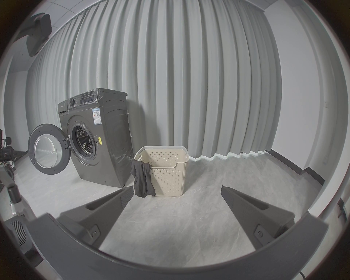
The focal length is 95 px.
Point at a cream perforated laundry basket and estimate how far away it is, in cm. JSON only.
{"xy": [168, 170], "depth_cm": 61.5}
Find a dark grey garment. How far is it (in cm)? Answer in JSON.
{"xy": [142, 178], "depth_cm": 56.3}
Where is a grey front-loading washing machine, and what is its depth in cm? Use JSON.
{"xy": [98, 134], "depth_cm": 56.3}
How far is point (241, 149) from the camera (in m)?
1.289
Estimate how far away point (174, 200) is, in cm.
68.5
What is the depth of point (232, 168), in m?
1.045
